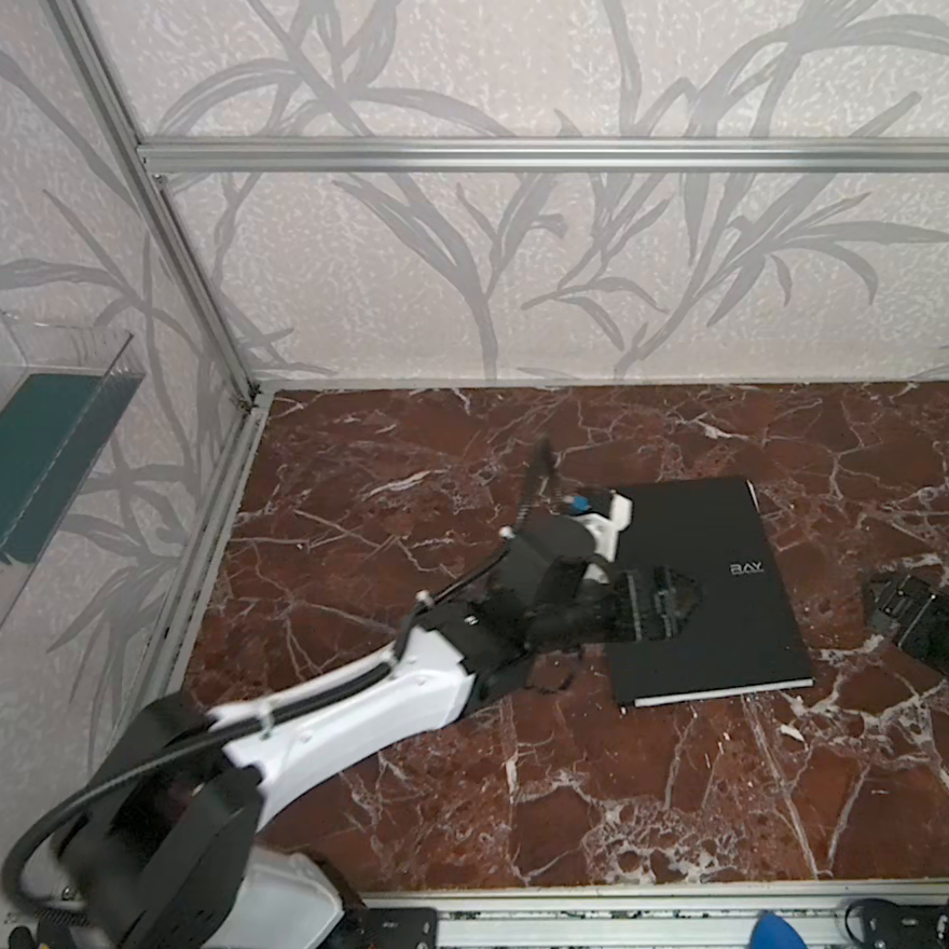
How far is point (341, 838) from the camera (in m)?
0.823
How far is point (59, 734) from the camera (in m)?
0.856
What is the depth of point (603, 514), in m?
0.750
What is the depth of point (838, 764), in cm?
87.4
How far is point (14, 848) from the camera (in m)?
0.406
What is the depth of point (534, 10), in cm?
86.0
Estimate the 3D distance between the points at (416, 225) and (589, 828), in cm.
76.8
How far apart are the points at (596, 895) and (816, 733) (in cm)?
29.7
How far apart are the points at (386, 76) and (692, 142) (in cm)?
37.0
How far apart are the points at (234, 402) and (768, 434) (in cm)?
82.7
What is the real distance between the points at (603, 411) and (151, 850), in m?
0.860
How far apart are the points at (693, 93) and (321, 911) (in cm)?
90.5
